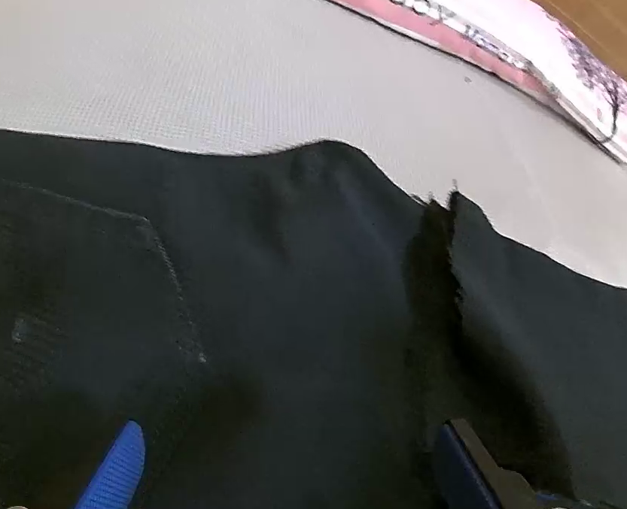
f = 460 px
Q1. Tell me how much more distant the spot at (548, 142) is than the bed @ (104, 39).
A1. roughly 211mm

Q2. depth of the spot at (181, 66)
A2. roughly 271mm

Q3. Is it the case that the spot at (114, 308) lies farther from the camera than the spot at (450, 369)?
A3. nope

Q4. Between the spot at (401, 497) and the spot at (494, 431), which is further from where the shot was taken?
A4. the spot at (494, 431)

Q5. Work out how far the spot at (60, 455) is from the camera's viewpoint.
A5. roughly 122mm

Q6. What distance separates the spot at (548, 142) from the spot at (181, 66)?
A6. roughly 401mm

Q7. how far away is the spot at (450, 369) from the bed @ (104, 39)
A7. roughly 287mm

